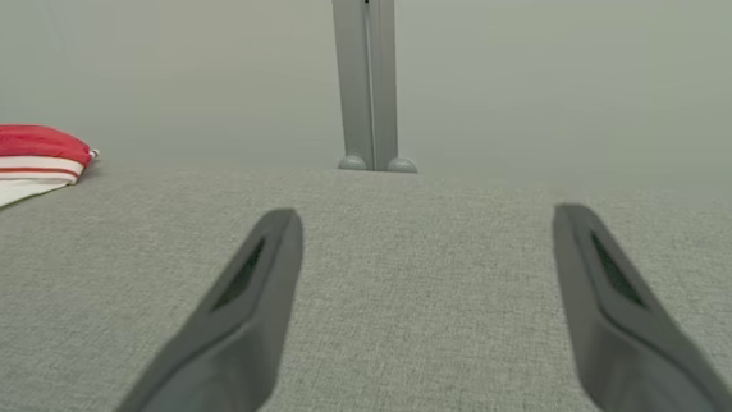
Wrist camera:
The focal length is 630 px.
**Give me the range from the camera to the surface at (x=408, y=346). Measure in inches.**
12.0 inches

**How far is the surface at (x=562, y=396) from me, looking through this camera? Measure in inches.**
10.7 inches

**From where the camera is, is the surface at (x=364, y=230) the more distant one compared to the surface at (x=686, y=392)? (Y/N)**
Y

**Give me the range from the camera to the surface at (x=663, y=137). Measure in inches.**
28.2 inches

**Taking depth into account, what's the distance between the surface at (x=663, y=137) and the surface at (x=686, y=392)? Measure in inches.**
28.5 inches

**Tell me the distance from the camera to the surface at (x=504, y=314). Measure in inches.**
12.7 inches

